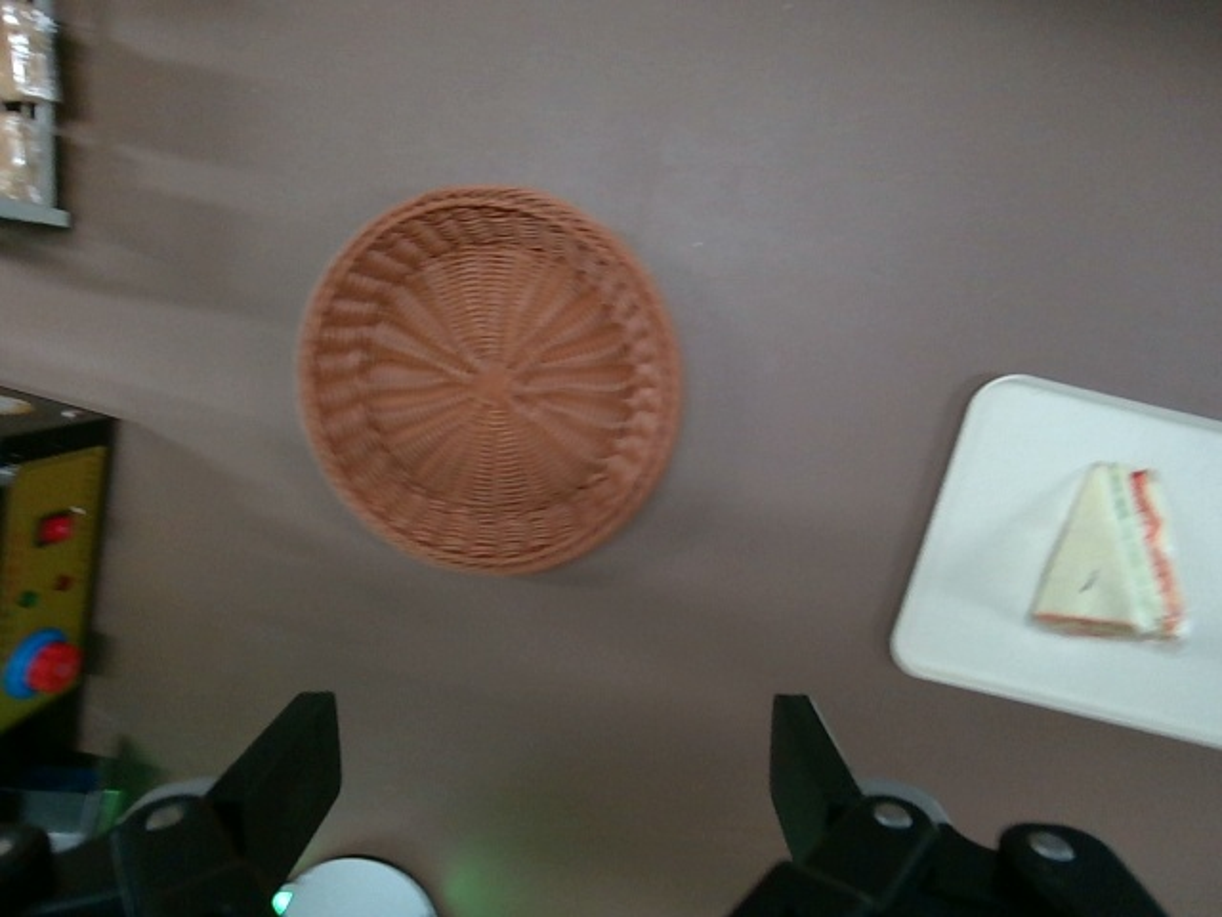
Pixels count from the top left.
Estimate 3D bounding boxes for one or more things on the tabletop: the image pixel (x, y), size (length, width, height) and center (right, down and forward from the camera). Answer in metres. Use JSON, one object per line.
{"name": "brown wicker basket", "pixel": [489, 379], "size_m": [0.284, 0.282, 0.058], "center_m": [-0.093, -0.056, 0.586]}

